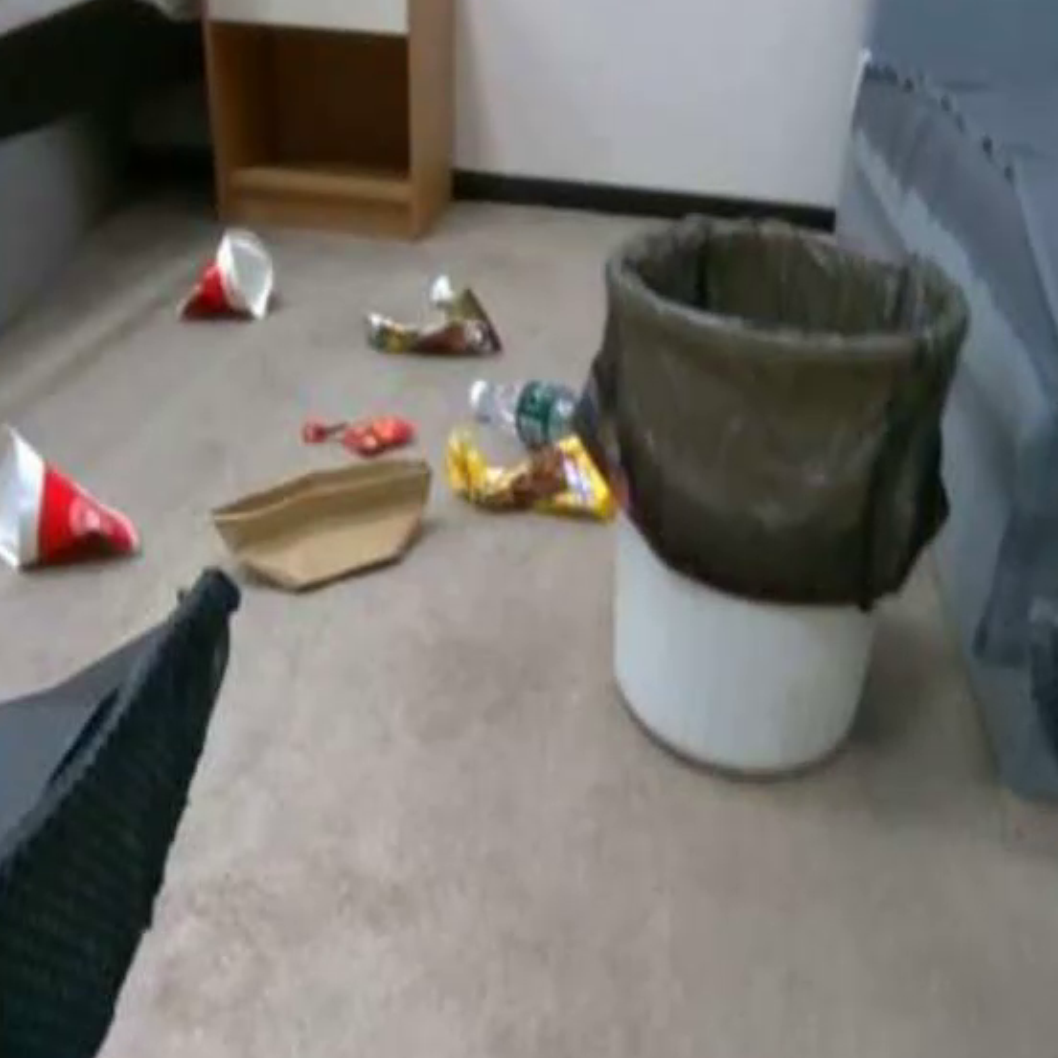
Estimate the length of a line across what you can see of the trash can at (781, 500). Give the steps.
True span ≈ 22.6 cm
Opposite edges: (612, 481), (941, 518)
Apparent span = √((941 − 612)² + (518 − 481)²) = 331 px
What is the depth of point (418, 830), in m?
0.625
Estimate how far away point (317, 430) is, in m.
1.056
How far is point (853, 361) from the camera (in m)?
0.551
